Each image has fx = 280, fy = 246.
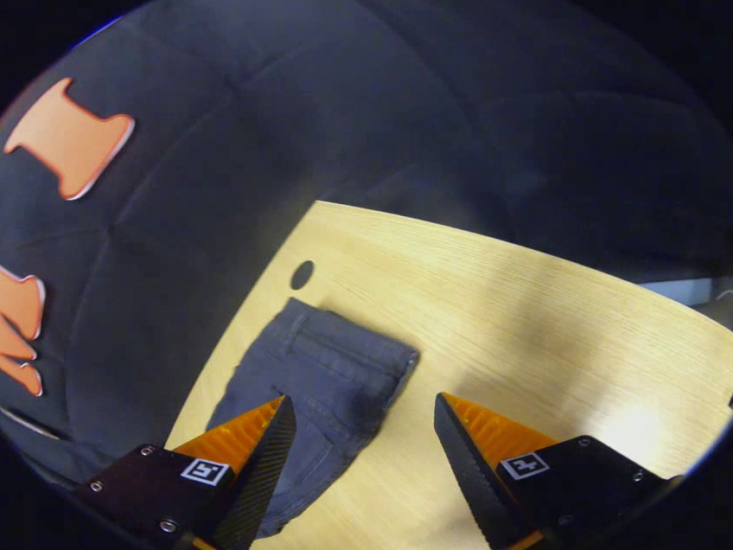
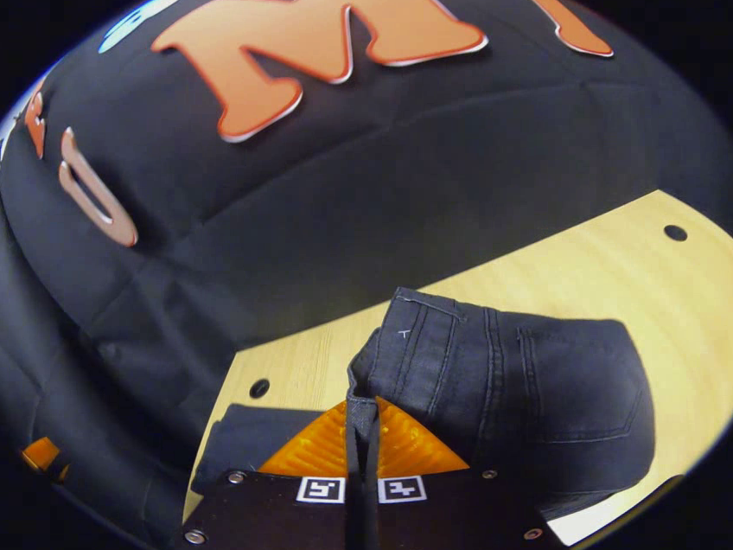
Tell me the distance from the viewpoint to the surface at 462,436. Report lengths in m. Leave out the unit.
0.134
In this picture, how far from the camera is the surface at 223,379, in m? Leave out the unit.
0.578
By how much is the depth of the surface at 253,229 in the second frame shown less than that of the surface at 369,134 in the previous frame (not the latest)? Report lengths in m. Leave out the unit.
0.073
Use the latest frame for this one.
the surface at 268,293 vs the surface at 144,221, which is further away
surface at 268,293
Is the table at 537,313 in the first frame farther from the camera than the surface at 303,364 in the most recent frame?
no
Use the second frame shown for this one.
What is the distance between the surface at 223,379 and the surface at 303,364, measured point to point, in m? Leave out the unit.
0.303
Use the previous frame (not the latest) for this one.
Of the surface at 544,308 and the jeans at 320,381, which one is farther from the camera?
jeans at 320,381
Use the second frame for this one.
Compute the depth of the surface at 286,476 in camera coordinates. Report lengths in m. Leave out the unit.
0.062
